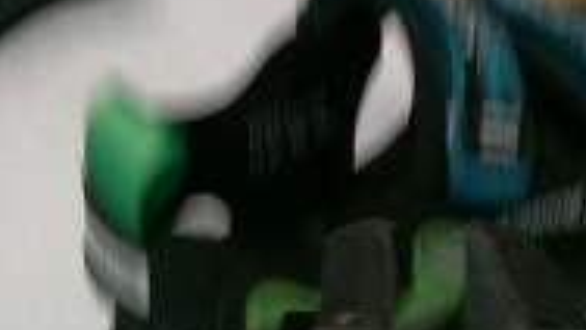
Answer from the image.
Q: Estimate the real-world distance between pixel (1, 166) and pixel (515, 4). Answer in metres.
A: 0.198 m
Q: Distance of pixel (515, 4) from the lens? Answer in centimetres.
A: 16.7 cm
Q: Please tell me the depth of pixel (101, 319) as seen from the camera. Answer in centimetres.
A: 21.0 cm
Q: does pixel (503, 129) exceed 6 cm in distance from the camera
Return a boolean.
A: True
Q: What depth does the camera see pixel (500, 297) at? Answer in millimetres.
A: 78 mm
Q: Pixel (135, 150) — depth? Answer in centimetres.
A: 13.4 cm
